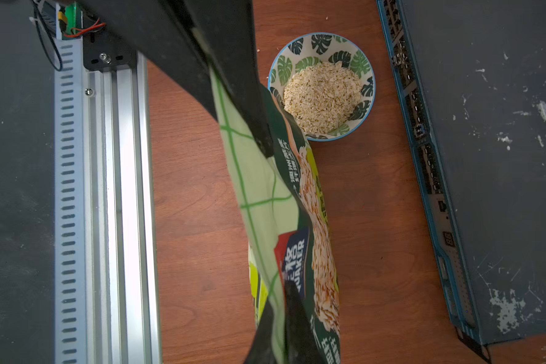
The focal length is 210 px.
Where does the leaf-patterned white bowl at (321, 46) sit relative to the end effector, in its frame, along all three axes (mm)? Roughly is fine.
=> Right 42 millimetres, then up 107 millimetres, then forward 232 millimetres
